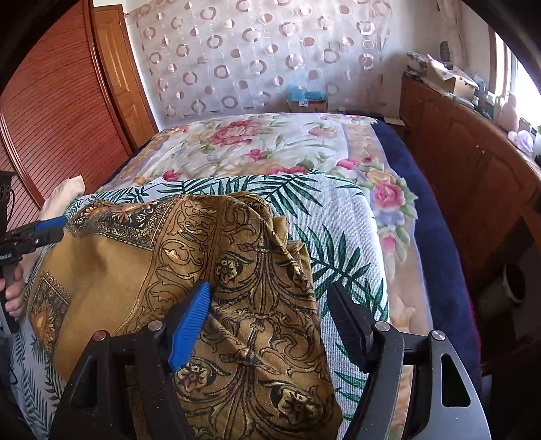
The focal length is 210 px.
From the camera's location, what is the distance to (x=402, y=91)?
1.196m

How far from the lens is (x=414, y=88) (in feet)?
3.297

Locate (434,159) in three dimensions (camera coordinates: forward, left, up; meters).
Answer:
(1.004, -1.068, 0.473)

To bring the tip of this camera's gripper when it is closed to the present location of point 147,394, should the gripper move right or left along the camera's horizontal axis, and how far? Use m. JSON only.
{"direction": "left", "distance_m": 0.036}

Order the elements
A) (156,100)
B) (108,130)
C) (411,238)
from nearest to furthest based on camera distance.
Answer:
(411,238), (108,130), (156,100)

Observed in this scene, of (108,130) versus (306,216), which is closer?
(306,216)

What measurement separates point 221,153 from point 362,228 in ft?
2.498

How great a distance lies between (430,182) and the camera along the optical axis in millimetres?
1092

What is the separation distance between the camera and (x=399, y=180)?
1.974 feet

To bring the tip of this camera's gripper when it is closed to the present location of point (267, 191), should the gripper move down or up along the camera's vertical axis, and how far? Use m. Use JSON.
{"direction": "up", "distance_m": 0.084}

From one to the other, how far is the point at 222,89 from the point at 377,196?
1631mm

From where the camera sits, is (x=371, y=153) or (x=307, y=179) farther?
(x=371, y=153)

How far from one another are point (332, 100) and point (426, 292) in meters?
1.630

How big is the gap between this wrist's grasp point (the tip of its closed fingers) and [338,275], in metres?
0.063

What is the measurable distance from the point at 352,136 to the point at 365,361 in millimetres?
954

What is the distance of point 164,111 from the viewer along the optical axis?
1684 millimetres

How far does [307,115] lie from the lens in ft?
3.356

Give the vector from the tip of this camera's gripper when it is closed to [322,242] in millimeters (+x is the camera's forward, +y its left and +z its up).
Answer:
(55, -45, 28)

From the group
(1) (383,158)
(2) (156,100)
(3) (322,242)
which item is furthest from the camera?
(2) (156,100)

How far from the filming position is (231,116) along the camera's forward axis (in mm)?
1132

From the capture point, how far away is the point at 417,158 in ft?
4.045

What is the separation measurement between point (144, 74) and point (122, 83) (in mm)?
273

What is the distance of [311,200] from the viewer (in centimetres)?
22.0

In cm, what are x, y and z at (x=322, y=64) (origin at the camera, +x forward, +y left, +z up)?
(122.2, -41.1, 130.5)

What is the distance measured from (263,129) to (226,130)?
200 mm

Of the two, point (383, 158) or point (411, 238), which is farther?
point (383, 158)

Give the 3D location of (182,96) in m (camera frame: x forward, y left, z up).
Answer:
(1.554, 0.816, 1.273)
